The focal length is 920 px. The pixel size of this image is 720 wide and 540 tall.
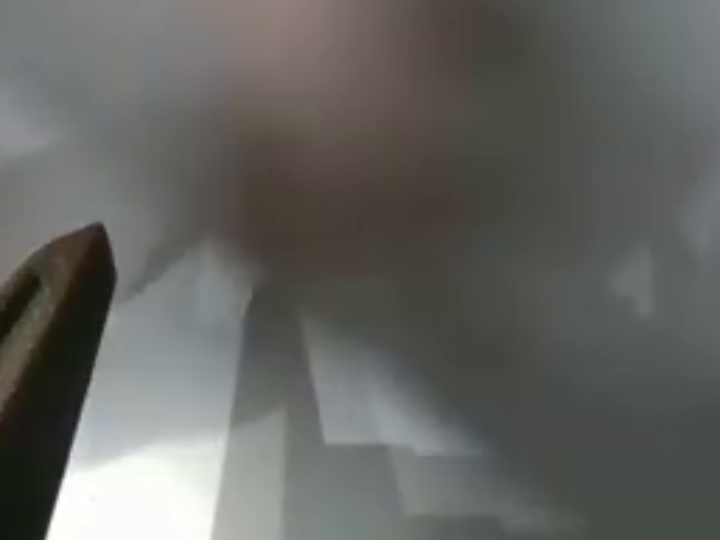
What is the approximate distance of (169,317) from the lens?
0.208m

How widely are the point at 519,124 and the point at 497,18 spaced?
31 millimetres

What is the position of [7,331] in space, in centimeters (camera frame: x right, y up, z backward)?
(-3.8, -0.7, -9.9)

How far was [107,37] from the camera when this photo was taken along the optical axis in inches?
9.31

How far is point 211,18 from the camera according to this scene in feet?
0.780

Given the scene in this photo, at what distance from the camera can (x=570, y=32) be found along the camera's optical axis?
0.235m

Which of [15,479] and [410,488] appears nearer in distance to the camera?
[15,479]

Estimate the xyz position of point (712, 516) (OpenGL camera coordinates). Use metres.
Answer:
(0.077, -0.054, -0.194)

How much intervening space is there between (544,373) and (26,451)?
13.4 centimetres

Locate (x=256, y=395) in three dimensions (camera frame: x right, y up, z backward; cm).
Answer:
(-2.2, -2.8, -20.1)

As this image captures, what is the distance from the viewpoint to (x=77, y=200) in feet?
0.719

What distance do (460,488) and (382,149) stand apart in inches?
3.27

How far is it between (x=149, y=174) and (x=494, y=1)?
9.9 centimetres

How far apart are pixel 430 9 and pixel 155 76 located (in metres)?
0.072

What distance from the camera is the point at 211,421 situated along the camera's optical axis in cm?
19.9

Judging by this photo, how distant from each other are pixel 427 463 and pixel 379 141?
0.079m

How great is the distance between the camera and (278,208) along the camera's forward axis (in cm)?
21.8

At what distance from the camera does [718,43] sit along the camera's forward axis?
23.5 cm

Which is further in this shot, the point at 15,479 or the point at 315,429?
the point at 315,429

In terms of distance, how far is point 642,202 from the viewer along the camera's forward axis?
21.9 centimetres
